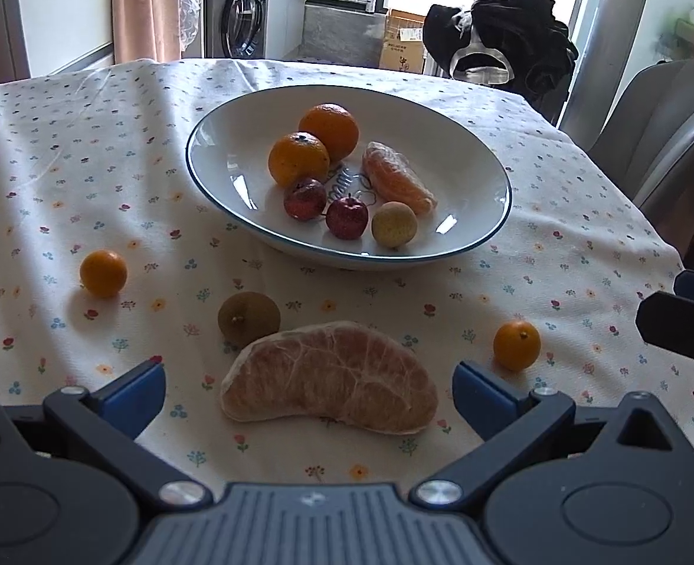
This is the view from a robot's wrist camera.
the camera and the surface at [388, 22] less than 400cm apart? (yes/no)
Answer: yes
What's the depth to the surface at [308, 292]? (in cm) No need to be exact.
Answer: 23cm
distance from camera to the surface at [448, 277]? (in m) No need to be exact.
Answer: 0.25m
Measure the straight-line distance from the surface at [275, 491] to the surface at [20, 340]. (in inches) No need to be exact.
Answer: 7in
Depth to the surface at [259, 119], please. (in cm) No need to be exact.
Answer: 30cm
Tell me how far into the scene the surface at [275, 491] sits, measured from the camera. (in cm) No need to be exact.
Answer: 6cm
